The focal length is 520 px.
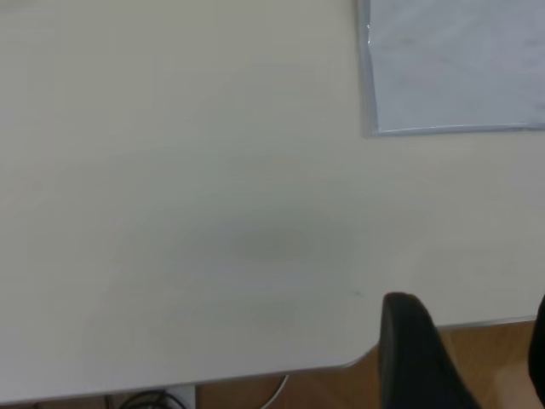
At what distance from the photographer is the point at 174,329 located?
0.466 meters

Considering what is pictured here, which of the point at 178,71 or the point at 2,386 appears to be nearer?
the point at 2,386

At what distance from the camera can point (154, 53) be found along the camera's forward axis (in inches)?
23.85

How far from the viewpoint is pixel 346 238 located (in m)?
0.506

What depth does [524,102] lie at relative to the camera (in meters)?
0.577

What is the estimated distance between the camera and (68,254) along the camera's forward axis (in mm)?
496

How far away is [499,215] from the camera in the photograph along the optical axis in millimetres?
518

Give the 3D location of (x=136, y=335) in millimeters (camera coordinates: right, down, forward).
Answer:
(-125, 110, 463)

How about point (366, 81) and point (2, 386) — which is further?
point (366, 81)

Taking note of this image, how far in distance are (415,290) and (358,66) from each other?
10.53 inches

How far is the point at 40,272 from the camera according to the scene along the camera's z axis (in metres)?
0.488

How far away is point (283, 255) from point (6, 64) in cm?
38.9

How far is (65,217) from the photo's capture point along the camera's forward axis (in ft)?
1.683

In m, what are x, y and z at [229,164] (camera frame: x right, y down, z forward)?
(-0.051, -0.048, 0.541)

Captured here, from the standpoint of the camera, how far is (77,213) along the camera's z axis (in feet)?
1.691

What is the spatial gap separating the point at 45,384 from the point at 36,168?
21.8 cm

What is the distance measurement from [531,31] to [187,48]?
1.330 feet

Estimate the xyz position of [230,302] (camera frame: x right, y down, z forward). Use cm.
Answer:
(-4.4, 8.4, 47.7)

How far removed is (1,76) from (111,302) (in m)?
0.304

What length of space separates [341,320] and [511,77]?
34.5 centimetres
